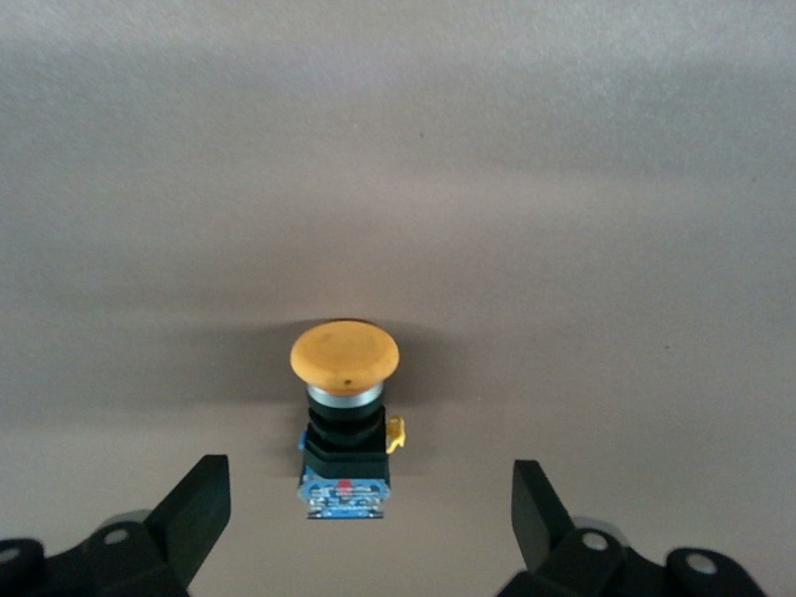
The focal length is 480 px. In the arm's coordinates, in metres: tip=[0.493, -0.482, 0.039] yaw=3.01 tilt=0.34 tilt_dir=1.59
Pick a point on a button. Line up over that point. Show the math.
Button: at (345, 418)
Spot straight below the gripper: (371, 442)
Gap right in the image ≈ -0.009 m
Gap up in the image ≈ 0.013 m
Image right, in the arm's axes = (cos(yaw), sin(yaw)) = (cos(3.01), sin(3.01)) = (-0.991, 0.131)
Image up, in the arm's axes = (-sin(yaw), cos(yaw)) = (-0.131, -0.991)
Move = gap right × image right + gap up × image up = -0.009 × (-0.991, 0.131) + 0.013 × (-0.131, -0.991) = (0.007, -0.014) m
Goal = tip + move = (0.493, -0.482) + (0.007, -0.014) = (0.500, -0.496) m
Distance to move = √(0.007² + (-0.014)²) = 0.016 m
Already lined up (within 0.02 m)? 0.016 < 0.02, so yes
